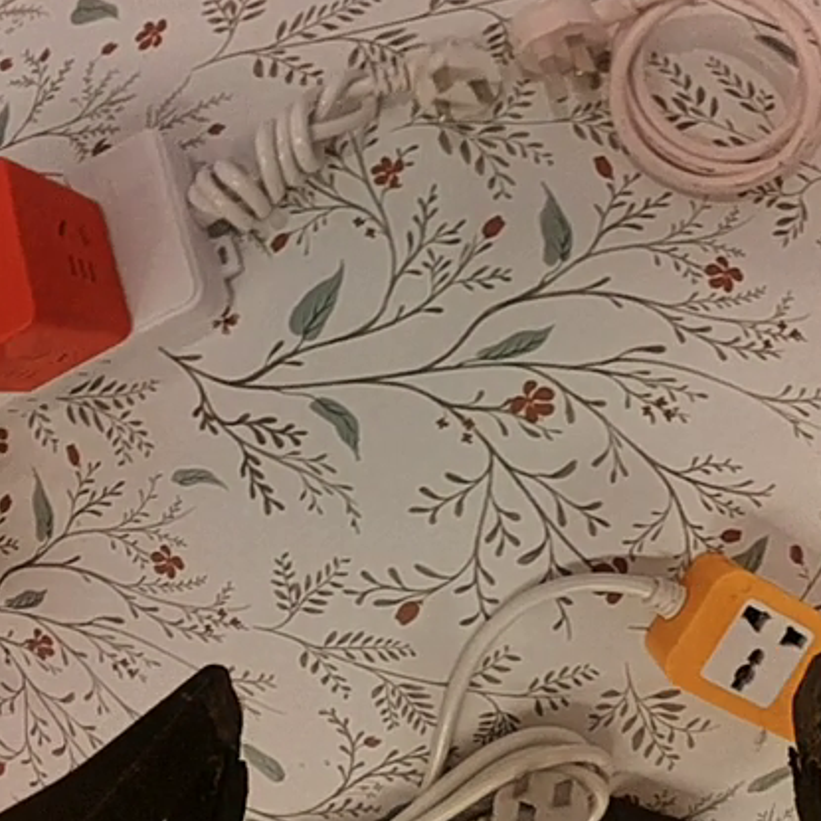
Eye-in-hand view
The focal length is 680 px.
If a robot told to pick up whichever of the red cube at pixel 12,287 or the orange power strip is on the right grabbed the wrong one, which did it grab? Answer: The red cube.
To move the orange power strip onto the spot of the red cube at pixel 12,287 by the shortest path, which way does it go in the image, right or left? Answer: Left.
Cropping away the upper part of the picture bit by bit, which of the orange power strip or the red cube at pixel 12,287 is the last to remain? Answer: The orange power strip.
